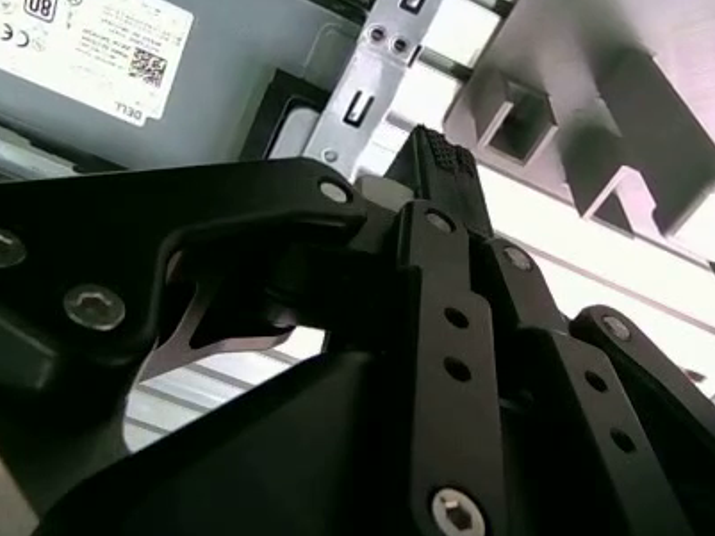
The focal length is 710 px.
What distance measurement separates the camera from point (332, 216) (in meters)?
0.113

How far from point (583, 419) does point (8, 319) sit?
0.065 metres

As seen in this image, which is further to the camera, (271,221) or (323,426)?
(271,221)

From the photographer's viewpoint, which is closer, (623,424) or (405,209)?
(623,424)

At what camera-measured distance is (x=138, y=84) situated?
215 mm

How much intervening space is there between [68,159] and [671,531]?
0.207m

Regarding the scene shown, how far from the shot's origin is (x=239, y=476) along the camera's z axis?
6.8 cm

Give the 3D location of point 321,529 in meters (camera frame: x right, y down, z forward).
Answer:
(-0.003, 0.024, 0.067)

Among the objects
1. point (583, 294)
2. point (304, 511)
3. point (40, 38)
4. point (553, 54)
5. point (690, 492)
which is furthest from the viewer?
point (583, 294)

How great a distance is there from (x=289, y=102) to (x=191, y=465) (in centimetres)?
15.2

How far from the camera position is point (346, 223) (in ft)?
0.375

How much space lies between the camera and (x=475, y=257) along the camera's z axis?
13.0 centimetres

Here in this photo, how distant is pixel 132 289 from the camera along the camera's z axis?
81 mm

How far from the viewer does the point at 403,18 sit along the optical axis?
0.598ft

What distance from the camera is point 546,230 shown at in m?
0.425

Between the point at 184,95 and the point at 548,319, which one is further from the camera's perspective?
the point at 184,95

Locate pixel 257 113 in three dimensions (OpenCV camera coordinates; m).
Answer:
(-0.029, -0.046, 0.207)

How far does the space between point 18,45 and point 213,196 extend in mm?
146

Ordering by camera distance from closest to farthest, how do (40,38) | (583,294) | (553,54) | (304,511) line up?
(304,511) → (40,38) → (553,54) → (583,294)

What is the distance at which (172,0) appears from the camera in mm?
198

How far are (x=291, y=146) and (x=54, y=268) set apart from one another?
138mm

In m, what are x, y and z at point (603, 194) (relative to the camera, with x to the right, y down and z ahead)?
(0.126, -0.037, 0.354)
